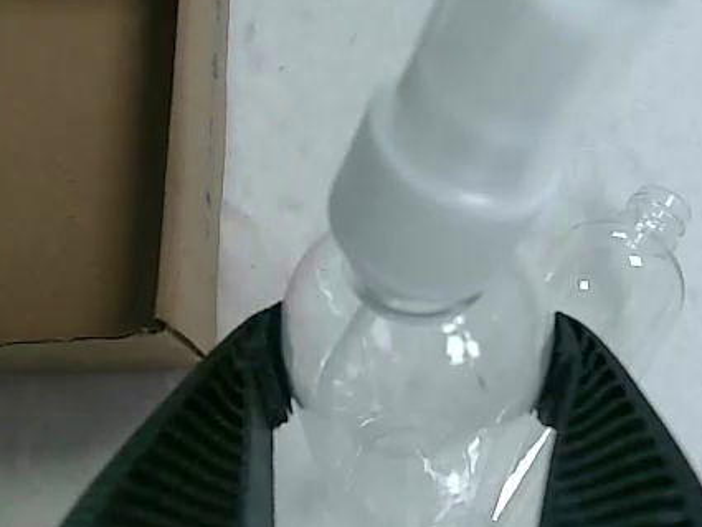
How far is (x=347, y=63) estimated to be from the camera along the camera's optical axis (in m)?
0.24

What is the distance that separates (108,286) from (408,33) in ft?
0.40

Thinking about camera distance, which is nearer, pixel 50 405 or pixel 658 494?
pixel 658 494

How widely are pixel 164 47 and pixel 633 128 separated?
0.15m

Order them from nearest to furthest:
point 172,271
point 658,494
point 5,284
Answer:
1. point 658,494
2. point 172,271
3. point 5,284

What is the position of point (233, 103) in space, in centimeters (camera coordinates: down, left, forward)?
(-5.0, 3.6, 23.7)

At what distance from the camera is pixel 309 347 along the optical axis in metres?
0.13

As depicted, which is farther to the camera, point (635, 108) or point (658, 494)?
point (635, 108)

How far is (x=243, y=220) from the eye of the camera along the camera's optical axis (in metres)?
0.23

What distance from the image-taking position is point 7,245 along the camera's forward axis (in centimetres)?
22.5

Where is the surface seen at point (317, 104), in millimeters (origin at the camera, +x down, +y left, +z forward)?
(-50, 10, 236)

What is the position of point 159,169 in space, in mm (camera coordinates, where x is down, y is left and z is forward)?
(-28, 57, 231)

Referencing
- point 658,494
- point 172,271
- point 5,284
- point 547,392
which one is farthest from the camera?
point 5,284

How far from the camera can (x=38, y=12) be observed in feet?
0.80

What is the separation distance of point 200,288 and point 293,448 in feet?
0.17

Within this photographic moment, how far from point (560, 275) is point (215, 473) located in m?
0.15

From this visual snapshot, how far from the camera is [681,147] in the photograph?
230 mm

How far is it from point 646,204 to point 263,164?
119 mm

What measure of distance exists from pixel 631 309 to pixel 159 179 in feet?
0.48

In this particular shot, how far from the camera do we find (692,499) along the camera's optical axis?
3.41 inches

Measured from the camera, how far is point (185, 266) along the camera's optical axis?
0.18 meters

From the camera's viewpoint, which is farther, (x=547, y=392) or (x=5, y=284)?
(x=5, y=284)

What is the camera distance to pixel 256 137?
0.766 ft
